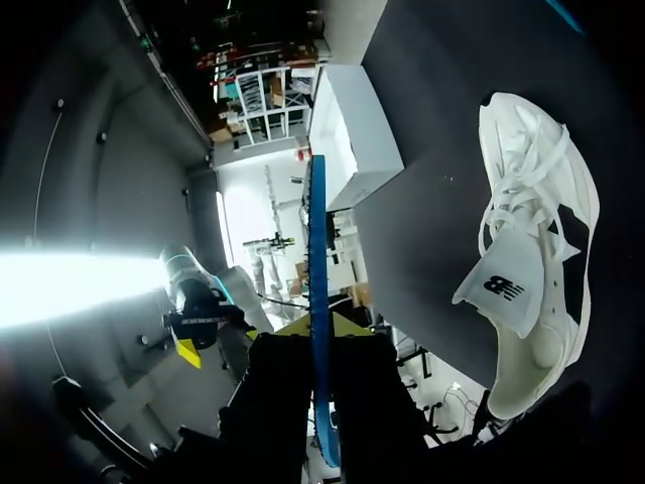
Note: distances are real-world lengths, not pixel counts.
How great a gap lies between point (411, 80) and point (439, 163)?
0.510ft

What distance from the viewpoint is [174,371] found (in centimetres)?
204.5

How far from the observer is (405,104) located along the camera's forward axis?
30.9 centimetres

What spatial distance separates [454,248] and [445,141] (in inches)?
6.49

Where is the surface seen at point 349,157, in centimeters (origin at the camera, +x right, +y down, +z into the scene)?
(4.8, -15.3, 38.6)

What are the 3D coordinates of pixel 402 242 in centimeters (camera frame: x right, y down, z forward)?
(17.9, 1.0, 46.3)

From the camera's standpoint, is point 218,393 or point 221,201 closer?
point 218,393

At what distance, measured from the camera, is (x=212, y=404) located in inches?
103.28

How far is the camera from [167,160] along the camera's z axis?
331.8 cm

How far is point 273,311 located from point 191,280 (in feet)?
3.990

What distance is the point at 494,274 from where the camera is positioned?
3.36 inches

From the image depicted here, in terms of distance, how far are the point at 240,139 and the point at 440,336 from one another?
17.587ft

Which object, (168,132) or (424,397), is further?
(168,132)

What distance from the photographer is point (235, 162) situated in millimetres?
4466

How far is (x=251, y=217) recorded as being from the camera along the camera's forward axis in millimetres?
4475

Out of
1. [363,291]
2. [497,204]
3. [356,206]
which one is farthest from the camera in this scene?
[363,291]

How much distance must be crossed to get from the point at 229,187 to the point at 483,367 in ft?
16.671

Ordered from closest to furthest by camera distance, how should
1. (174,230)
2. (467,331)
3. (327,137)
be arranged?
(467,331), (327,137), (174,230)

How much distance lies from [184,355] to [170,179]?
15.321 feet

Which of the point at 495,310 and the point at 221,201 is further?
the point at 221,201

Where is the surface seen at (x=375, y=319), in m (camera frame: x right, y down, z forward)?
(0.586, 0.926, 2.265)

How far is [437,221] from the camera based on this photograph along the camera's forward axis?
323 mm

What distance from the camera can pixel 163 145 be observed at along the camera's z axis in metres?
3.050
